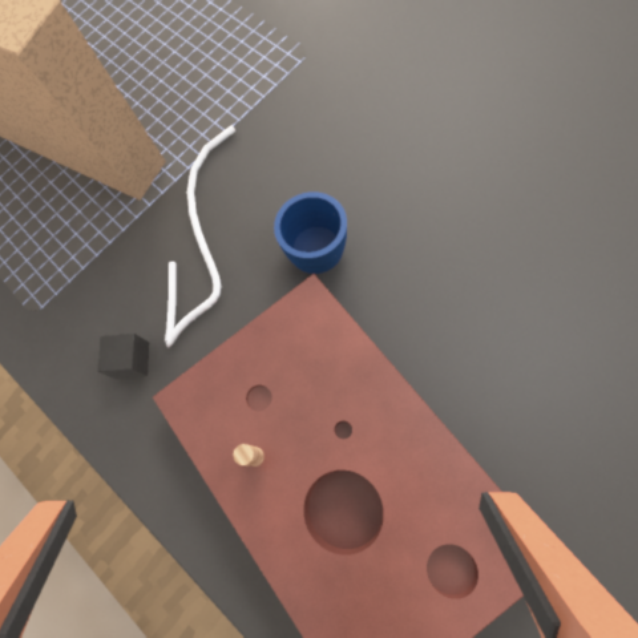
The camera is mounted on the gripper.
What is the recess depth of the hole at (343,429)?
0.8 cm

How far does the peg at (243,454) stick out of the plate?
2.7 cm

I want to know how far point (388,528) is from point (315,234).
19.1 cm

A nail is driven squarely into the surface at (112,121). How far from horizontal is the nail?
0°

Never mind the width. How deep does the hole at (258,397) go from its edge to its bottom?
0.4 cm

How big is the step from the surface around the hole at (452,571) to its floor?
1.0 cm

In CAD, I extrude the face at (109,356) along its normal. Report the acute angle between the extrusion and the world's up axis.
0°

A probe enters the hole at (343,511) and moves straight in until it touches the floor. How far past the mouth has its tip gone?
2.3 cm

